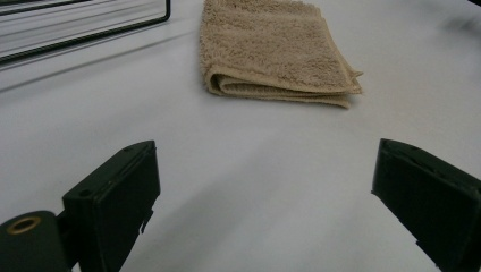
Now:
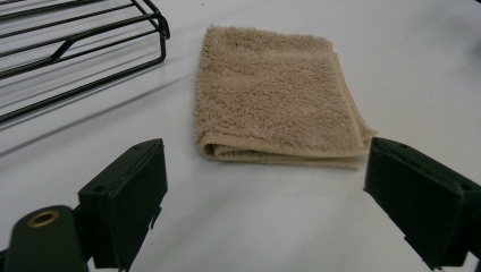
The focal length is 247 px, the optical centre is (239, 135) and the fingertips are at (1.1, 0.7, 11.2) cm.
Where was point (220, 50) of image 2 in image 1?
[221, 8]
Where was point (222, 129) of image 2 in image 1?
[226, 62]
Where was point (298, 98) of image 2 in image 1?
[292, 47]
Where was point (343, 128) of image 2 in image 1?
[332, 70]
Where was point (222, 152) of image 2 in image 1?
[227, 84]
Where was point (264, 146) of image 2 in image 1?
[264, 80]
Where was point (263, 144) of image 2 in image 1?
[263, 78]
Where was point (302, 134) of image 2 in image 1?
[297, 71]
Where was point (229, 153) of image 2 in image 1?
[232, 87]
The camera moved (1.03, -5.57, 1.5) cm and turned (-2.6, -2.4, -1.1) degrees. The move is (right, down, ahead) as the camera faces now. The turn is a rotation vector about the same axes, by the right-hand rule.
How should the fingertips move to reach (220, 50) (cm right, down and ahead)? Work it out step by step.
Same point in image 1: (221, 8)
Lens distortion: small
Without the rotation = (221, 8) rotated by (2.6, 2.4, 1.1) degrees = (234, -6)
Shift in y = -6 - 50 = -56 px
Pixels from centre = -6 - 135 = -141 px
Depth = (focal length * move down - pixels from centre * move ahead) / shift = (247 * (-5.57) - (-141) * 1.5) / (-56) = (-1375.79 - (-211.5)) / (-56) = -1164.29 / (-56) = 20.8 cm
Right of the camera = (x - centre x) * depth / focal length = (220 - 239) * 20.8 / 247 = -1.6 cm
Down from the camera = (y - centre y) * depth / focal length = (50 - 135) * 20.8 / 247 = -7.2 cm
Offset = (right, down, depth) - fingertips = (-1.6, -7.2, 20.8) - (1.1, 0.7, 11.2) = (-2.7, -7.9, 9.6) cm
Between the fingers? no
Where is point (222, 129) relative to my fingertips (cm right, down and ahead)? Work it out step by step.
Same point in image 1: (226, 62)
Lens distortion: small
Without the rotation = (226, 62) rotated by (2.6, 2.4, 1.1) degrees = (238, 50)
Shift in y = 50 - 129 = -79 px
Pixels from centre = 50 - 135 = -85 px
Depth = (focal length * move down - pixels from centre * move ahead) / shift = (247 * (-5.57) - (-85) * 1.5) / (-79) = (-1375.79 - (-127.5)) / (-79) = -1248.29 / (-79) = 15.8 cm
Right of the camera = (x - centre x) * depth / focal length = (222 - 239) * 15.8 / 247 = -1.1 cm
Down from the camera = (y - centre y) * depth / focal length = (129 - 135) * 15.8 / 247 = -0.4 cm
Offset = (right, down, depth) - fingertips = (-1.1, -0.4, 15.8) - (1.1, 0.7, 11.2) = (-2.2, -1.1, 4.6) cm
Between the fingers? no
